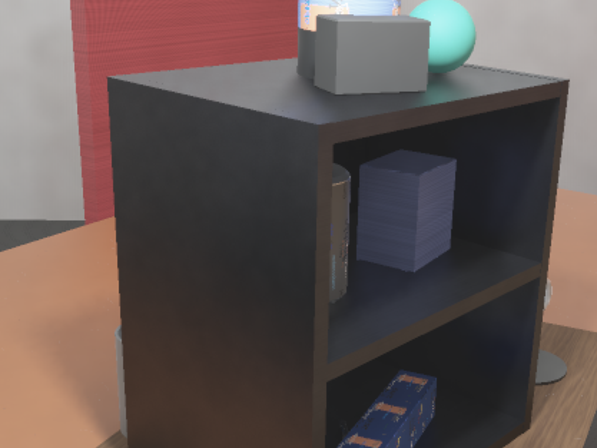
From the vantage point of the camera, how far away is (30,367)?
3.460 ft

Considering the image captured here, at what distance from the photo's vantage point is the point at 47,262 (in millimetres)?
1377

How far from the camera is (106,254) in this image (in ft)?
4.645

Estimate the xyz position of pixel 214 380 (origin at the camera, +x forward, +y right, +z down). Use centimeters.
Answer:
(72.0, -6.7, 12.5)

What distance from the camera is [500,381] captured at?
0.916m

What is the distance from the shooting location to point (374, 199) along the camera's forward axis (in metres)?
0.823

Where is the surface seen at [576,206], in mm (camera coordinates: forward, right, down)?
(1706, 546, -34)

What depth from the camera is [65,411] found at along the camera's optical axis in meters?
0.959

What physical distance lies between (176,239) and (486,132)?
334 millimetres

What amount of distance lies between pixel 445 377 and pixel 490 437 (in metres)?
0.107

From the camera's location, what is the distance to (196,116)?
66.4 cm

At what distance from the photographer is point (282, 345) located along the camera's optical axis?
0.651 meters

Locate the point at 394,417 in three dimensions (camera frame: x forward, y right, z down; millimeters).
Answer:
(826, 90, 181)

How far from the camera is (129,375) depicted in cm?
81.0

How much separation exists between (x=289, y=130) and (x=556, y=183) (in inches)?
13.58
